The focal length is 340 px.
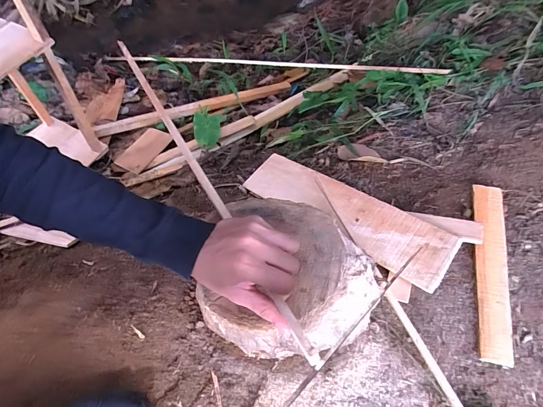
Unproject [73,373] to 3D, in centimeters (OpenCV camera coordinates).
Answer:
(-29.0, 24.9, 49.6)

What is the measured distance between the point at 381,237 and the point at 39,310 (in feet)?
1.850

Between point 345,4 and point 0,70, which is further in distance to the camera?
point 345,4

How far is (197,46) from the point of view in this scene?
145.3cm

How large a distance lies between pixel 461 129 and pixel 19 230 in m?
0.994

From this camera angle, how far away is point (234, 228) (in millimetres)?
347

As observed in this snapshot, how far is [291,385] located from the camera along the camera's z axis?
45.9 centimetres

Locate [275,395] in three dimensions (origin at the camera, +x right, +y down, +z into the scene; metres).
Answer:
(0.005, 0.260, 0.455)

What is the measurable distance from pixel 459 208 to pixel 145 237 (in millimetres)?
512

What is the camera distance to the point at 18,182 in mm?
324

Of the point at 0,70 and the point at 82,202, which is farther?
the point at 0,70

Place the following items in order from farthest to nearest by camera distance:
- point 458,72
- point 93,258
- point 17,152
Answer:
point 458,72 > point 93,258 > point 17,152

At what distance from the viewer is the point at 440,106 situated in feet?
2.356

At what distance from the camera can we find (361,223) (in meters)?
0.576

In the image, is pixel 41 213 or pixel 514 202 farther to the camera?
pixel 514 202

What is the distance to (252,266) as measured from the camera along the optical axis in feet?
1.017

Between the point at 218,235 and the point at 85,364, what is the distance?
33.3cm

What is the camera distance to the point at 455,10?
31.23 inches

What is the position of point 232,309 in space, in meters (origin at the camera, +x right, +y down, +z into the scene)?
(-0.043, 0.116, 0.369)

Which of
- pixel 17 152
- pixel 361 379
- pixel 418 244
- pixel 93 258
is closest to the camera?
pixel 17 152

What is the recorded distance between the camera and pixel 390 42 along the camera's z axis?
2.857ft

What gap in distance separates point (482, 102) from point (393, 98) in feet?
0.582

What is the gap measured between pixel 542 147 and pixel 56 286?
885 mm
